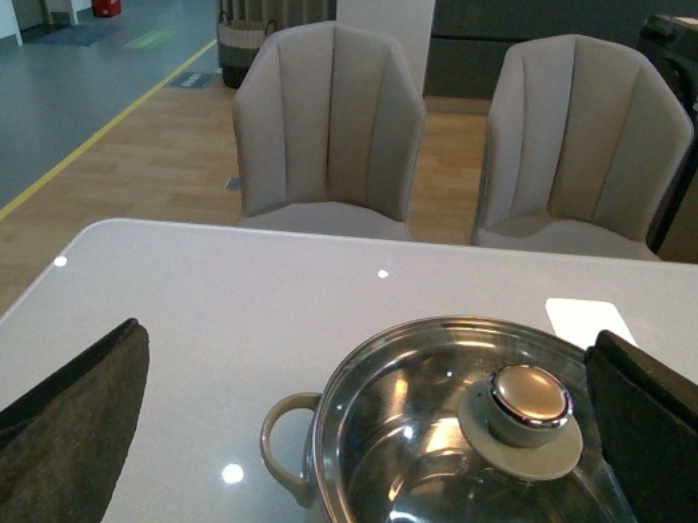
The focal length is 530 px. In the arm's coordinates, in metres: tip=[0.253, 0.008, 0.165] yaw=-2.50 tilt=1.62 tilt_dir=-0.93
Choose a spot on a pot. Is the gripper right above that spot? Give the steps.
Pot: at (393, 470)
Going straight down, the gripper lands: below the picture
Offset right in the picture ≈ 0.058 m
Offset up in the picture ≈ 0.193 m
Picture right, in the arm's axes = (cos(yaw), sin(yaw)) = (cos(-2.50), sin(-2.50)) = (-0.801, -0.598)
Picture up, in the arm's axes = (-sin(yaw), cos(yaw)) = (0.598, -0.801)
Move = offset right * picture right + offset up * picture up = 0.058 * (-0.801, -0.598) + 0.193 * (0.598, -0.801) = (0.069, -0.189) m
Goal = tip + move = (0.253, 0.008) + (0.069, -0.189) = (0.322, -0.181) m
Length of the move = sqrt(0.069^2 + (-0.189)^2) = 0.201 m
Lined up (within 0.02 m)? 0.201 >= 0.02, so no
